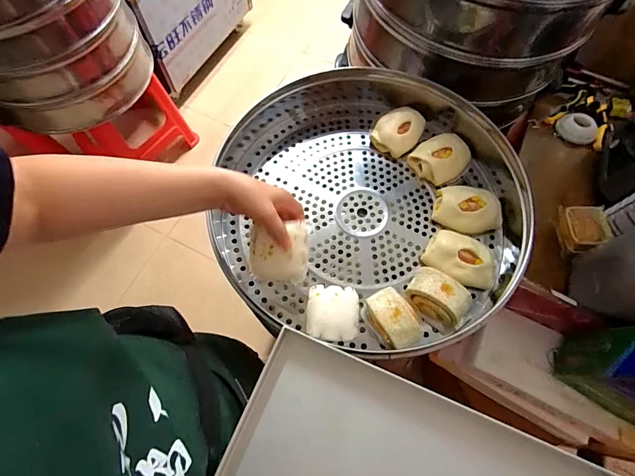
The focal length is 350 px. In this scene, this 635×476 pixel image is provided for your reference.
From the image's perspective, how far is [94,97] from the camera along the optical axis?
104.7 cm

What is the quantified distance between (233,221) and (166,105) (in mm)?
1062

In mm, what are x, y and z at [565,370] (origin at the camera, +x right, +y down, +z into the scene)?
(497, 267, 702)

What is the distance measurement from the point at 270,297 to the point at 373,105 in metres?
0.47

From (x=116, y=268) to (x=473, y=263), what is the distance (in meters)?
1.34

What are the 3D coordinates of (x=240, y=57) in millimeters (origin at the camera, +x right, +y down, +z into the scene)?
(-402, -946, 1833)

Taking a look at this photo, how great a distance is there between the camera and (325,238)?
2.045 feet

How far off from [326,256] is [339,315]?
0.401 ft

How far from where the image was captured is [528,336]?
77.8 cm

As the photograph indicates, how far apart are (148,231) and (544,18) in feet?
4.62

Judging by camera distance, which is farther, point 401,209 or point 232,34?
point 232,34

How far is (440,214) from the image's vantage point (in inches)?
24.79

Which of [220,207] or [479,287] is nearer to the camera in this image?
[220,207]

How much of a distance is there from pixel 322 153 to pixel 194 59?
1318mm

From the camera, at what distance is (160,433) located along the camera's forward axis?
10.95 inches

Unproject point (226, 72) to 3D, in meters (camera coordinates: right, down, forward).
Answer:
(-0.475, -0.866, 1.834)

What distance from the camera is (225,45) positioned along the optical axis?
182.3cm

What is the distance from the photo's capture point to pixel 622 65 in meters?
0.91

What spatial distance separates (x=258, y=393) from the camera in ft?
1.22

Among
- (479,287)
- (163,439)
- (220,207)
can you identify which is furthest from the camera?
(479,287)

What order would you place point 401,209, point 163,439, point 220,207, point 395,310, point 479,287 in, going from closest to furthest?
point 163,439, point 220,207, point 395,310, point 479,287, point 401,209

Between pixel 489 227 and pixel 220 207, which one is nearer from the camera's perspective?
pixel 220 207

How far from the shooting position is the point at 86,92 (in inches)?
39.60
